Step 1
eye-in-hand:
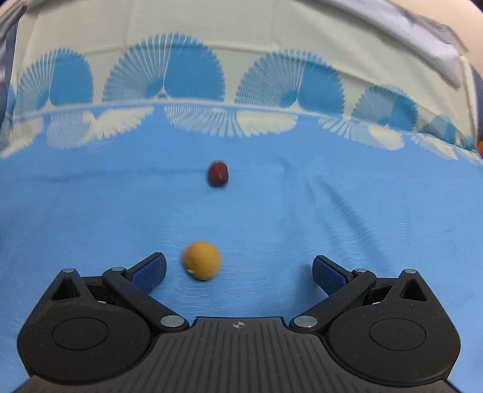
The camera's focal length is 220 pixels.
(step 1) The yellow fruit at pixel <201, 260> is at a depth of 14 cm.
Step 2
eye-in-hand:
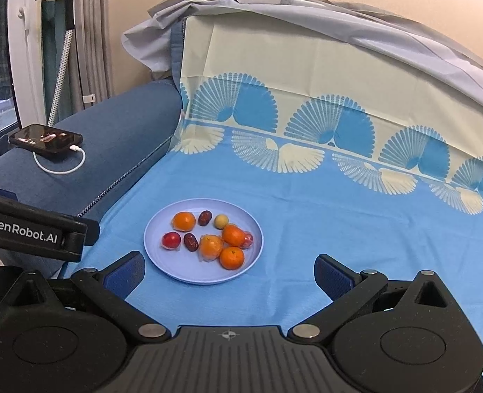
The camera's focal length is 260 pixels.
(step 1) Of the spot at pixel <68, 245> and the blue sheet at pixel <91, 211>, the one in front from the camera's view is the spot at pixel <68, 245>.
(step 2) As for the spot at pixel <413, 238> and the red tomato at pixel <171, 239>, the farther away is the spot at pixel <413, 238>.
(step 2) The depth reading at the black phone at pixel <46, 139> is 36 cm.
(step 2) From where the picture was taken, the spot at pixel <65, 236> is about 10 cm away.
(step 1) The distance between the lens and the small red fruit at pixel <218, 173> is 24 cm.
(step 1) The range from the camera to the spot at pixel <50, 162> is 27 cm.
